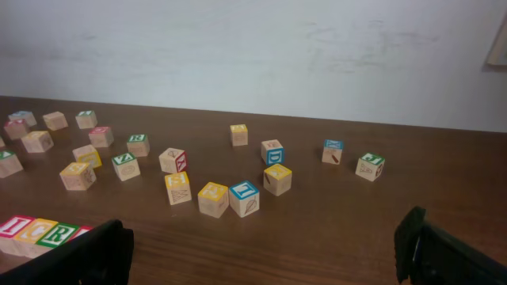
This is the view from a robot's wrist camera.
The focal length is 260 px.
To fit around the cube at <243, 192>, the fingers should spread 4.0 cm.
